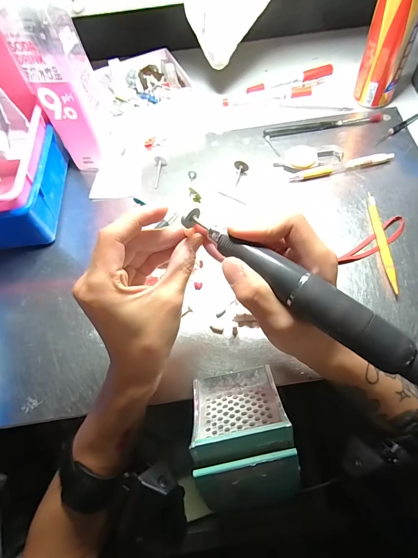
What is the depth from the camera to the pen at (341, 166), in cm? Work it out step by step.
Edges: (288, 179), (394, 155)
True span across the line of sight ~ 14.1 cm
Span in pixels = sqrt((394 - 288)**2 + (179 - 155)**2) = 109 px
Focal length ~ 310 px
Distance = focal length * true span / span in pixels = 310 * 14.1 / 109 = 40.1 cm
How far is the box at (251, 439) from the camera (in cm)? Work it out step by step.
Edges: (225, 374), (252, 507)
True span across the line of sight ~ 10.8 cm
Span in pixels = sqrt((252 - 225)**2 + (507 - 374)**2) = 136 px
Distance = focal length * true span / span in pixels = 310 * 10.8 / 136 = 24.6 cm
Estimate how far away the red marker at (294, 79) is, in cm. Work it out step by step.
Edges: (246, 93), (333, 68)
True span across the line of sight ~ 14.3 cm
Span in pixels = sqrt((333 - 246)**2 + (93 - 68)**2) = 91 px
Distance = focal length * true span / span in pixels = 310 * 14.3 / 91 = 48.7 cm
